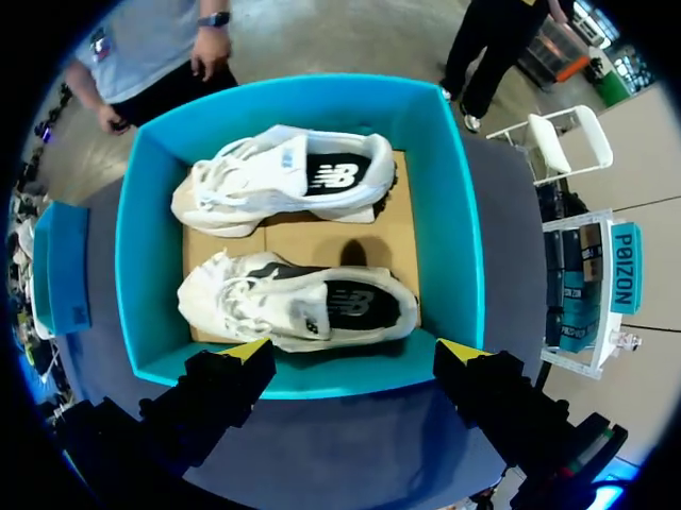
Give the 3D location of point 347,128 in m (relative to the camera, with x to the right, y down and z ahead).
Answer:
(-0.010, -0.173, 0.254)

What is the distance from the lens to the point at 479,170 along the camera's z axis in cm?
33.8

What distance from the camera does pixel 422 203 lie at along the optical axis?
275 mm

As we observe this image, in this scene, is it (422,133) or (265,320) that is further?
(422,133)

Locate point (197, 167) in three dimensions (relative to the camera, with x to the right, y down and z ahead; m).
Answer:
(-0.178, -0.106, 0.190)

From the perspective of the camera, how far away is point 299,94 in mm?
183

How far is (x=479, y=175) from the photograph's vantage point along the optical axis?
1.107 ft

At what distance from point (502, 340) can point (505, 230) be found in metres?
0.204

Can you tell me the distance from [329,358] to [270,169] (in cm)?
20.1

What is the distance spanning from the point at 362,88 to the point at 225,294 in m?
0.258

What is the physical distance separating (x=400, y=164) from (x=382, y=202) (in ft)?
0.255

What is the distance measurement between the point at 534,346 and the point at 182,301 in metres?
0.627

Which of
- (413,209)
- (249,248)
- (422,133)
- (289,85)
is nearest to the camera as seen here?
(289,85)

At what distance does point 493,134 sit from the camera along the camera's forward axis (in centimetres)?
118.0

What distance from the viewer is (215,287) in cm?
19.4

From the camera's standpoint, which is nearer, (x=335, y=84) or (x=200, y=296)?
(x=335, y=84)

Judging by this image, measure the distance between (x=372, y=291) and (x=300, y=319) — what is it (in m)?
0.091

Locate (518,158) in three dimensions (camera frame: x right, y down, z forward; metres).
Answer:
(0.357, -0.224, 0.355)

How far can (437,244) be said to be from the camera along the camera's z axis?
248 mm

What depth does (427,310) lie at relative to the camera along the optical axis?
285mm

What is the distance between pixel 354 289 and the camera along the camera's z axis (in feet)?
0.825

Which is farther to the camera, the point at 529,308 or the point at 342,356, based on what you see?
the point at 529,308

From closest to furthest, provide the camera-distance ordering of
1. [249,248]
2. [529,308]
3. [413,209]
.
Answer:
[249,248] < [413,209] < [529,308]
